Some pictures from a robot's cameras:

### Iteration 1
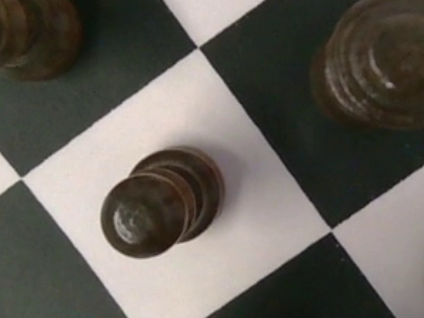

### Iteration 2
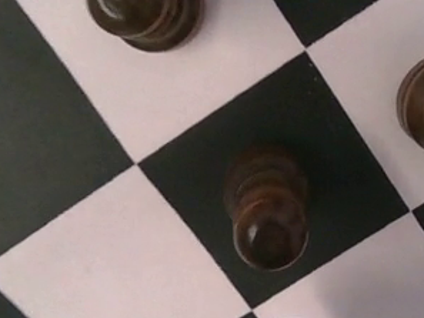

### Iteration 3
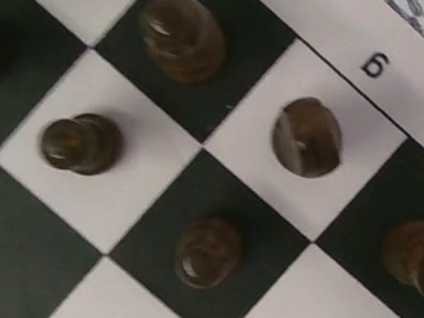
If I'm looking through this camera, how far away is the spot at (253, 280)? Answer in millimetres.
156 mm
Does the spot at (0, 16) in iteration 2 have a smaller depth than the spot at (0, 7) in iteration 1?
no
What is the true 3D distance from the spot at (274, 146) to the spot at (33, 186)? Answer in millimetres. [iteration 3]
62 mm
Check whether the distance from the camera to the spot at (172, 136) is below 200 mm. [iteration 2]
yes
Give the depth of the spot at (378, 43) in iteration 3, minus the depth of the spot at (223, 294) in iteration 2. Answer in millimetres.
31 mm
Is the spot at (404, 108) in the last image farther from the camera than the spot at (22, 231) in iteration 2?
yes
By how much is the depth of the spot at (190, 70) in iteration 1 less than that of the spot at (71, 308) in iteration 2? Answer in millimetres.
23 mm
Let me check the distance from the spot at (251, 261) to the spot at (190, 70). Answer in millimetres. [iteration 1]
33 mm
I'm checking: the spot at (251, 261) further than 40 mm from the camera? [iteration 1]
yes
